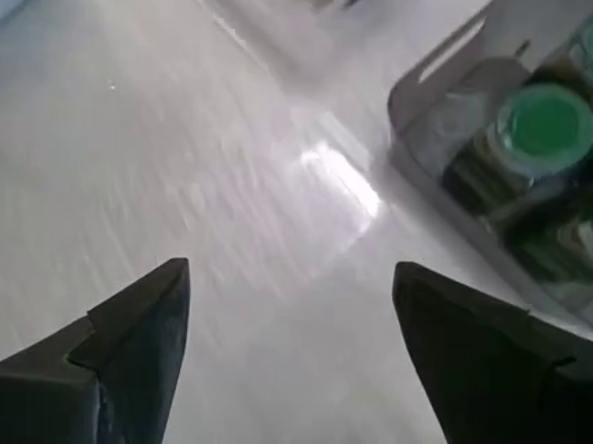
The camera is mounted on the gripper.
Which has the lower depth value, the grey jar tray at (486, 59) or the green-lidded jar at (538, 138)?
green-lidded jar
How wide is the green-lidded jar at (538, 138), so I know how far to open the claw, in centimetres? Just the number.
3.7
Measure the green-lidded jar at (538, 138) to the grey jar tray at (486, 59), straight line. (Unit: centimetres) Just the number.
15.0
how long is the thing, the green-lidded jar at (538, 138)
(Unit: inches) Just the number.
3.5
